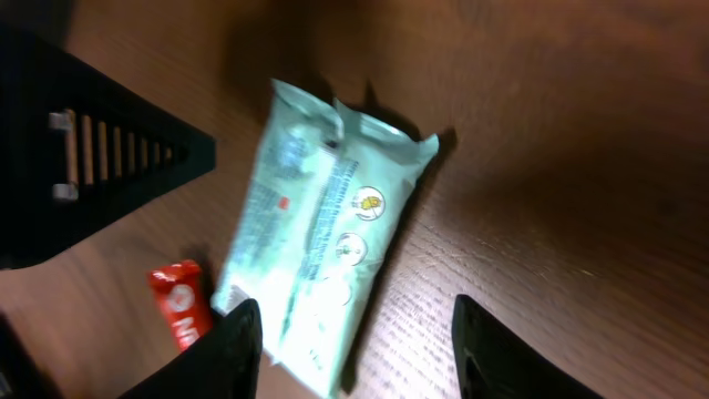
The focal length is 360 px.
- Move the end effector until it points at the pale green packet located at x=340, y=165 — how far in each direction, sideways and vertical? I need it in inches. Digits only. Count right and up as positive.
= -0.2, 0.9
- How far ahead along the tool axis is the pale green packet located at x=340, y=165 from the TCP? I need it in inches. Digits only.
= 2.5
